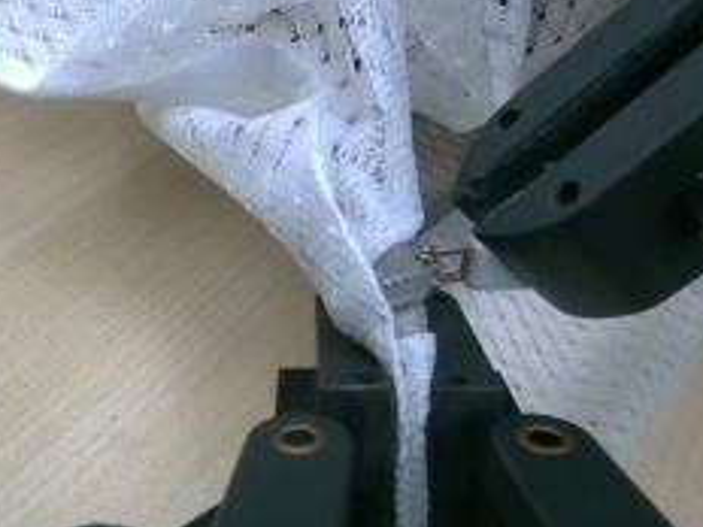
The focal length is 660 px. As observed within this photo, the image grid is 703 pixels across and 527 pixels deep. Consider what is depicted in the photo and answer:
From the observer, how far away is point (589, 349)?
185 millimetres

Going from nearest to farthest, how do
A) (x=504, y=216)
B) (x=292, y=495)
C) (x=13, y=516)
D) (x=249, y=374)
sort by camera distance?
(x=292, y=495), (x=504, y=216), (x=13, y=516), (x=249, y=374)

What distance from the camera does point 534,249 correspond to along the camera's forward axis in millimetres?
79

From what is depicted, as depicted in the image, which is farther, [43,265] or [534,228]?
[43,265]

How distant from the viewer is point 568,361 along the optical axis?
0.181 m

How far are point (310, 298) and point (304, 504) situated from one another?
0.114 metres

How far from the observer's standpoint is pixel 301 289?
6.88 inches

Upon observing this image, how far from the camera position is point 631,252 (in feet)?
0.251

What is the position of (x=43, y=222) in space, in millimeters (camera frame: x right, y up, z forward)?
(-79, 10, 167)

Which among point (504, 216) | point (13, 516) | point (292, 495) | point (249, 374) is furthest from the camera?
point (249, 374)

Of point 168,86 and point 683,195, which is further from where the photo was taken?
point 168,86

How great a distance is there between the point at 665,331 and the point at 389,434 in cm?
14.5

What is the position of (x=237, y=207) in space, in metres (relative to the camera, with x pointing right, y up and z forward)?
(-0.032, 0.016, 0.186)

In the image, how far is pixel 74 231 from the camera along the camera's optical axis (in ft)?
0.549

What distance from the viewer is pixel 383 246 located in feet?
0.301

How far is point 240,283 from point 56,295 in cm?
4.5

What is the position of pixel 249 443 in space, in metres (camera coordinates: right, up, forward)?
(-0.011, -0.020, 0.071)

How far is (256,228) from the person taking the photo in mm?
183

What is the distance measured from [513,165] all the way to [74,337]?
110mm

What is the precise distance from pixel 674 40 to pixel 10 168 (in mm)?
159

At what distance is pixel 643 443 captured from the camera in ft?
0.567

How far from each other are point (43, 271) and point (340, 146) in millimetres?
100

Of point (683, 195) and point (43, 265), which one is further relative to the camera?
point (43, 265)
